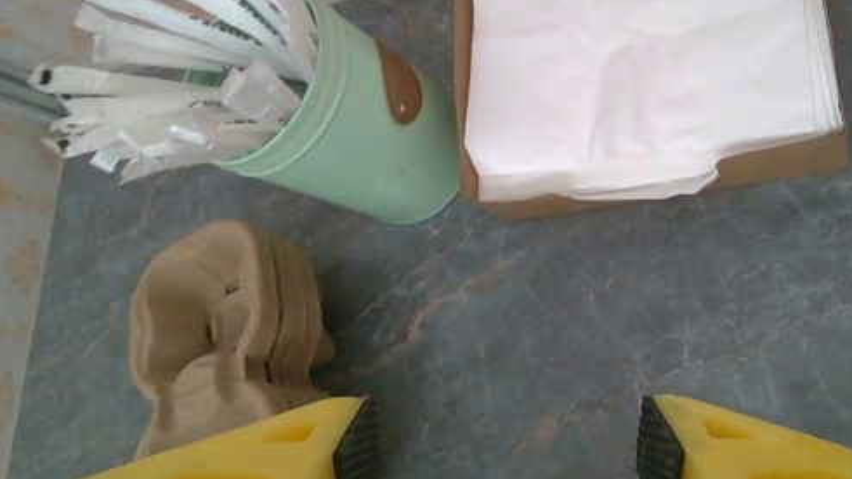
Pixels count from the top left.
1. Side of the white napkin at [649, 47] with respect to the end effector: left or right? Reply in plain English.
I'd say right.
2. From this vantage point, how far off is the white napkin? A rough figure will do. Reply in plain English.
15in from the camera.
